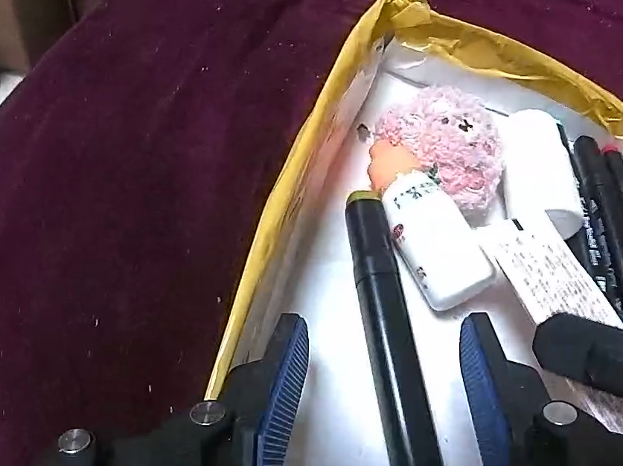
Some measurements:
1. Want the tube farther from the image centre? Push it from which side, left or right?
left
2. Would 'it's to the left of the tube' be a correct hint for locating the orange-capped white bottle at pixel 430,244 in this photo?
yes
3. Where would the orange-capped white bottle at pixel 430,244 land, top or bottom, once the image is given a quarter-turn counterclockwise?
top
